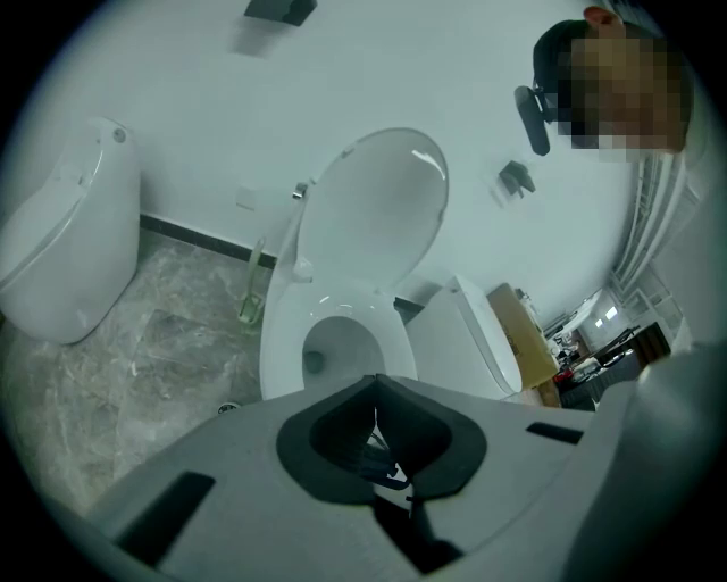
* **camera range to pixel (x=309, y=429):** 1.9in.
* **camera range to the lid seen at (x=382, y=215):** 15.8in.
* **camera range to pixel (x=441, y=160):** 13.4in.
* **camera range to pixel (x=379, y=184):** 13.8in.
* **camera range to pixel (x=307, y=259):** 16.3in.
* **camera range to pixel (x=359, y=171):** 12.4in.
